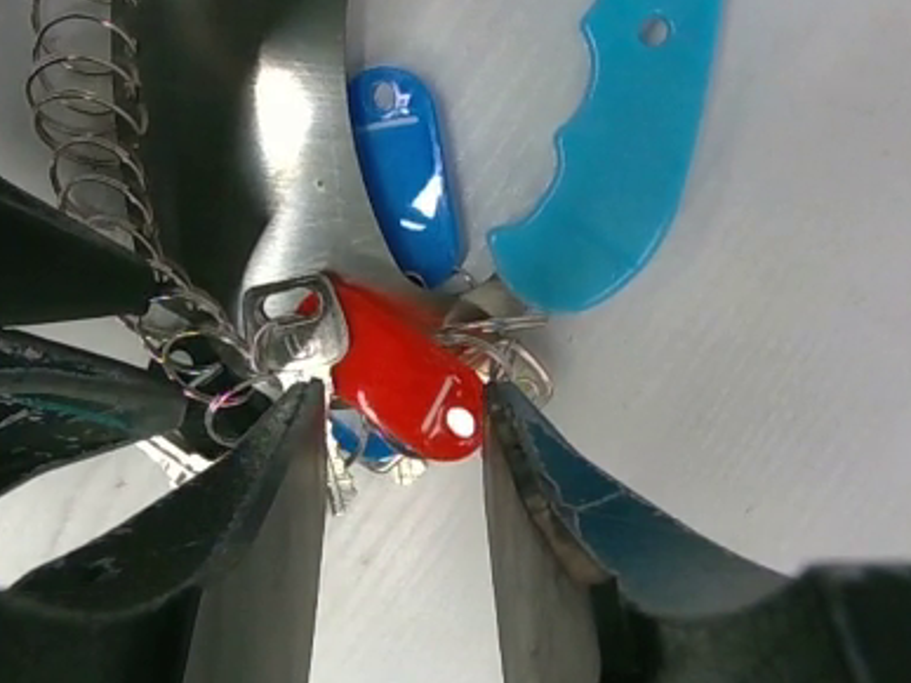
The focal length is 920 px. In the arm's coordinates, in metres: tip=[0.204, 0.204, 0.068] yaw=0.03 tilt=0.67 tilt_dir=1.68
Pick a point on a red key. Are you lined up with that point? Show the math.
Red key: at (413, 382)
Spot straight below the gripper: (420, 321)
Gap right in the image ≈ -0.001 m
Gap up in the image ≈ -0.012 m
Image right, in the arm's axes = (cos(yaw), sin(yaw)) = (cos(0.03), sin(0.03)) = (1.000, 0.030)
Image up, in the arm's axes = (-sin(yaw), cos(yaw)) = (-0.030, 1.000)
Move = gap right × image right + gap up × image up = -0.001 × (1.000, 0.030) + (-0.012) × (-0.030, 1.000) = (-0.001, -0.012) m
Target = tip + move = (0.204, 0.204) + (-0.001, -0.012) = (0.203, 0.192) m
Distance to move = √((-0.001)² + (-0.012)²) = 0.012 m
Lined up (within 0.02 m)? 0.012 < 0.02, so yes
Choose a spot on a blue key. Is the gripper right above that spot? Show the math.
Blue key: at (406, 175)
Spot straight below the gripper: (420, 321)
Gap right in the image ≈ -0.004 m
Gap up in the image ≈ 0.030 m
Image right, in the arm's axes = (cos(yaw), sin(yaw)) = (cos(0.03), sin(0.03)) = (1.000, 0.030)
Image up, in the arm's axes = (-sin(yaw), cos(yaw)) = (-0.030, 1.000)
Move = gap right × image right + gap up × image up = -0.004 × (1.000, 0.030) + 0.030 × (-0.030, 1.000) = (-0.005, 0.030) m
Target = tip + move = (0.204, 0.204) + (-0.005, 0.030) = (0.199, 0.234) m
Distance to move = √((-0.005)² + 0.030²) = 0.030 m
Lined up (within 0.02 m)? 0.030 ≥ 0.02, so no
